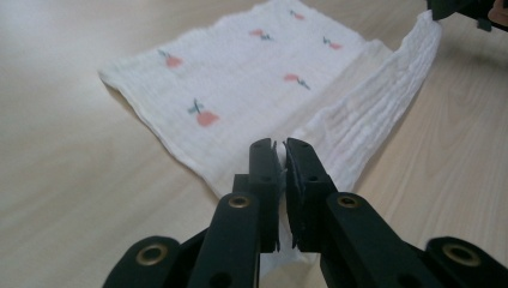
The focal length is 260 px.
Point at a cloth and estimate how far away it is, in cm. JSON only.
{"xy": [276, 75], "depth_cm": 24.8}
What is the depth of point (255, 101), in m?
0.22
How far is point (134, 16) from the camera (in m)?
0.28
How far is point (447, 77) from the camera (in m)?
0.30
